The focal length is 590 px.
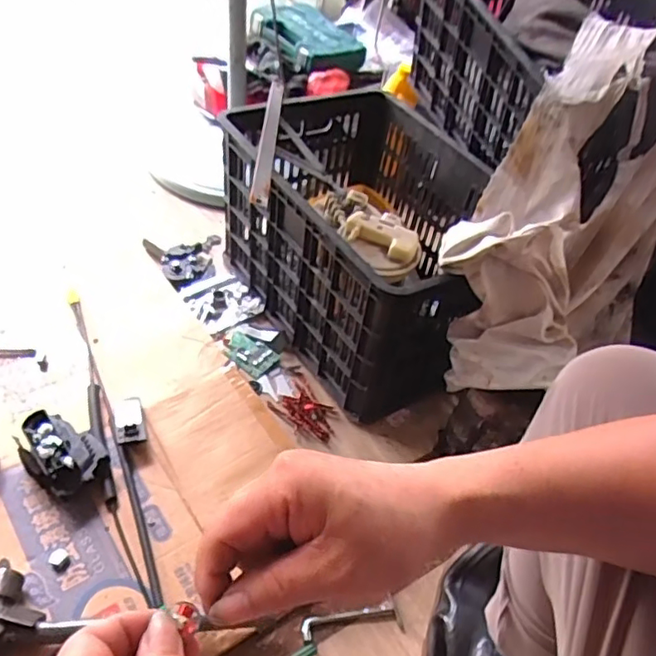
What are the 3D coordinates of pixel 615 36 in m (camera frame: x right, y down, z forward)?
(0.438, -0.437, 0.945)

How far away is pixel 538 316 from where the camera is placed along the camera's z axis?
77.5 centimetres

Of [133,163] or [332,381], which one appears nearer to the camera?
[332,381]

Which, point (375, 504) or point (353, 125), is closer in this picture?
point (375, 504)

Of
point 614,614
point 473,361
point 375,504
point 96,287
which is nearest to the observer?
point 375,504

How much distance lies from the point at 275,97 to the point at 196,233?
1.167 ft

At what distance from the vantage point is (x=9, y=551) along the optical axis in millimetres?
724

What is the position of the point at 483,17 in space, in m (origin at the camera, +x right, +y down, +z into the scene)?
(0.255, -0.500, 1.021)

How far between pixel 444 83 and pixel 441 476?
1.116 m

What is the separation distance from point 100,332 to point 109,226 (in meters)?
0.306

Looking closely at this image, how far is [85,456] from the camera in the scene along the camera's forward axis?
778 millimetres

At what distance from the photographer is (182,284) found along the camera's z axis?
3.584 ft

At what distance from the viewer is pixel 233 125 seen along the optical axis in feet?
3.242

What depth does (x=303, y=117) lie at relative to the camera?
43.98 inches

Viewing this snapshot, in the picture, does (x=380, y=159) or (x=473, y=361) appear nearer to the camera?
(x=473, y=361)

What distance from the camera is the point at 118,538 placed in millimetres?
745

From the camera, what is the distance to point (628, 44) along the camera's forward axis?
930 mm

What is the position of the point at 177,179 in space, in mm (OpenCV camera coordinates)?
(-331, -321, 1351)

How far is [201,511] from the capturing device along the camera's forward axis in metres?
0.787

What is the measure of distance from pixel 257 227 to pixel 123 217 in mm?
373

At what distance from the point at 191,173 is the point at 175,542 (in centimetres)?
87.0

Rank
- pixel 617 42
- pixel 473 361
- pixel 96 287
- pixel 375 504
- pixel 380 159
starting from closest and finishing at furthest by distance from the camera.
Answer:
pixel 375 504
pixel 473 361
pixel 617 42
pixel 96 287
pixel 380 159

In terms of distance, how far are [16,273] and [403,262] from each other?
0.690m
